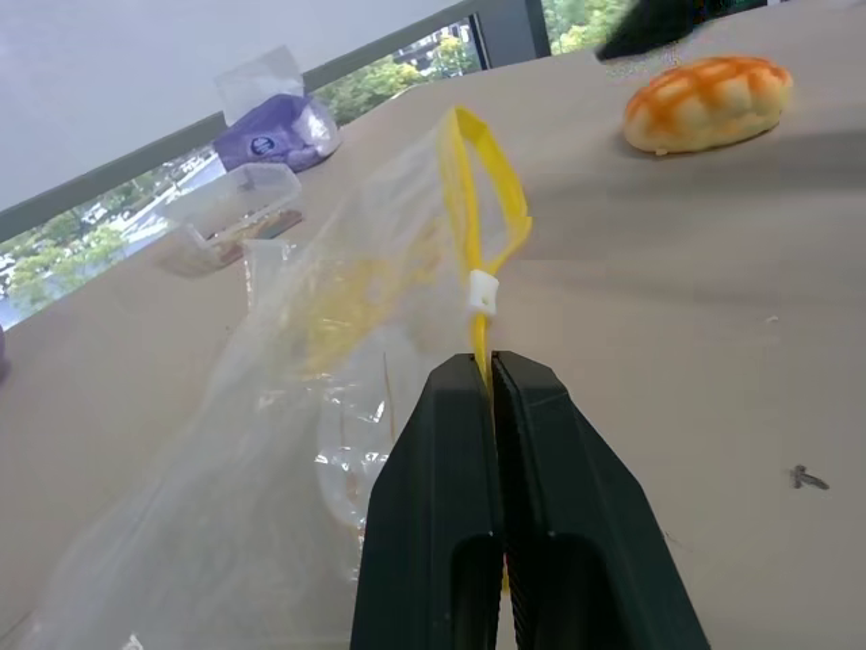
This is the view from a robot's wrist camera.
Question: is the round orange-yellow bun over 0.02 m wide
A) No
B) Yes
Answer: B

